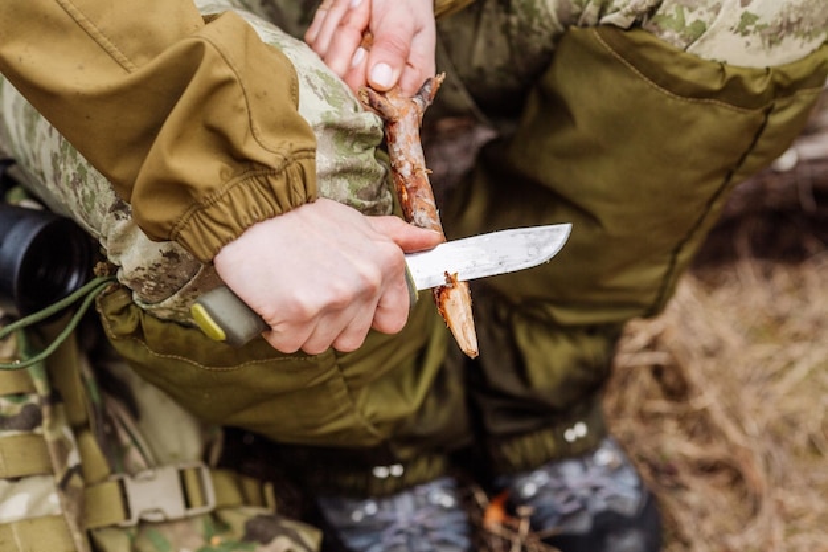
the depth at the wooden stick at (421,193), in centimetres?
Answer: 78.4 centimetres.
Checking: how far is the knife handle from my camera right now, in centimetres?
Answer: 68.5 centimetres.
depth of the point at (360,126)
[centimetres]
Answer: 75.8 centimetres.
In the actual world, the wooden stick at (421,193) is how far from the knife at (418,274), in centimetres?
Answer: 6.3 centimetres.
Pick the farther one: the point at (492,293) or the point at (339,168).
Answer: The point at (492,293).
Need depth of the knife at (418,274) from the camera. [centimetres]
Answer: 74.3 centimetres.
